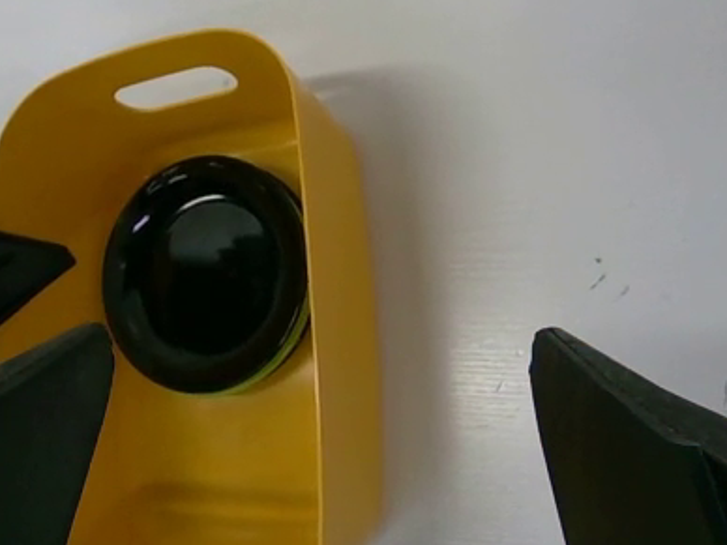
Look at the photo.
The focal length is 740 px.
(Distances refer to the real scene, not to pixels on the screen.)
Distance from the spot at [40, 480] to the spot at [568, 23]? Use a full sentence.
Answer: The 3D distance between the spot at [568, 23] and the spot at [40, 480] comes to 0.401 m.
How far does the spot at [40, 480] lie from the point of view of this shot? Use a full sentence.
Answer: The distance between the lens and the spot at [40, 480] is 0.116 m.
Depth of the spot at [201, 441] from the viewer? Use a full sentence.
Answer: From where the picture was taken, the spot at [201, 441] is about 0.487 m away.
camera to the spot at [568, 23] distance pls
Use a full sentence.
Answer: Looking through the camera, the spot at [568, 23] is about 0.431 m away.
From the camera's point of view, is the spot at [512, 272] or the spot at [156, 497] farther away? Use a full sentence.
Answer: Of the spot at [156, 497] and the spot at [512, 272], the one farther from the camera is the spot at [156, 497].
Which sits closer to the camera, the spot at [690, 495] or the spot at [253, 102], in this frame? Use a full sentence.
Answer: Measured from the camera, the closer of the spot at [690, 495] and the spot at [253, 102] is the spot at [690, 495].
